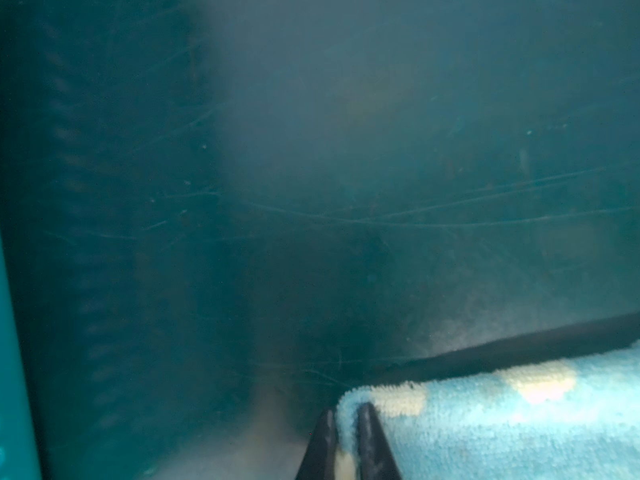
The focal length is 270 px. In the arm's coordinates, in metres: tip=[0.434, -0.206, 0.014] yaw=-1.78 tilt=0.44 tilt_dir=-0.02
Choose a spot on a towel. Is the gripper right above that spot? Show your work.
Towel: pixel (631, 412)
Spot straight below the gripper: (343, 417)
Offset right in the picture ~ 0.090 m
Offset up in the picture ~ 0.008 m
Picture right, in the arm's axes = (cos(yaw), sin(yaw)) = (cos(-1.78), sin(-1.78)) = (-0.208, -0.978)
Picture up, in the arm's axes = (-sin(yaw), cos(yaw)) = (0.978, -0.208)
Move = offset right * picture right + offset up * picture up = 0.090 * (-0.208, -0.978) + 0.008 * (0.978, -0.208) = (-0.011, -0.090) m
Goal = tip + move = (0.434, -0.206) + (-0.011, -0.090) = (0.423, -0.296) m
Length of the move = sqrt((-0.011)**2 + (-0.090)**2) = 0.091 m
Lined up (within 0.02 m)? 0.091 >= 0.02, so no
